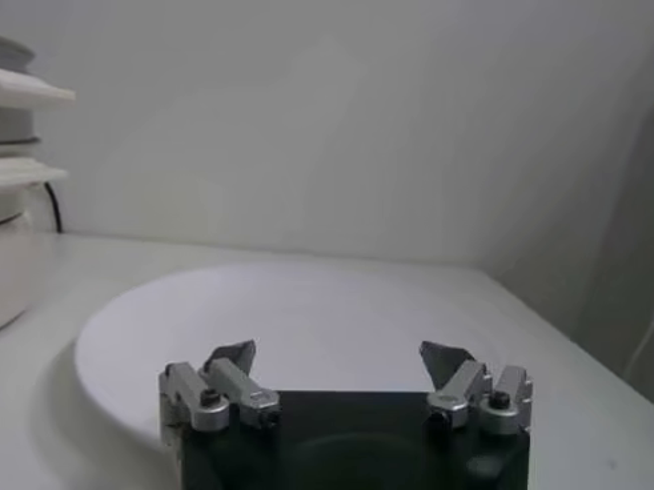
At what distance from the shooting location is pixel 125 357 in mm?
289

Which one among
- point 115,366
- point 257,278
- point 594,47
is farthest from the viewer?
point 594,47

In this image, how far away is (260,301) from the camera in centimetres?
43.5

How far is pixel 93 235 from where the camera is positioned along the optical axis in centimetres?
62.7

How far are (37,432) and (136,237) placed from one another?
0.426 metres

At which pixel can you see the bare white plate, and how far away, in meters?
(328, 313), 0.432 meters

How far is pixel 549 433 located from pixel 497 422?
177 millimetres

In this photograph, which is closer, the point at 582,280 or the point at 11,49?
the point at 11,49

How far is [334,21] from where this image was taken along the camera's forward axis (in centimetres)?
56.2

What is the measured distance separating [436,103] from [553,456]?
0.463 meters

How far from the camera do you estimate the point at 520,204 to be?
647mm

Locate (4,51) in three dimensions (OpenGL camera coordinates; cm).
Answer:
(-22.9, 13.8, -30.3)

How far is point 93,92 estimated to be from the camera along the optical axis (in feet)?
1.884

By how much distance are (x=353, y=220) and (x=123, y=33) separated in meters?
0.393

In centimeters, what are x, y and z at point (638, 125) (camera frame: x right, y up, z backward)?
(44.2, 16.9, -62.2)

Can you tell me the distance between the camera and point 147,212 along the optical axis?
621 millimetres

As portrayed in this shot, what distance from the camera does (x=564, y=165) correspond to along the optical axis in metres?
0.634

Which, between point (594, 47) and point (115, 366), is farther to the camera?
point (594, 47)
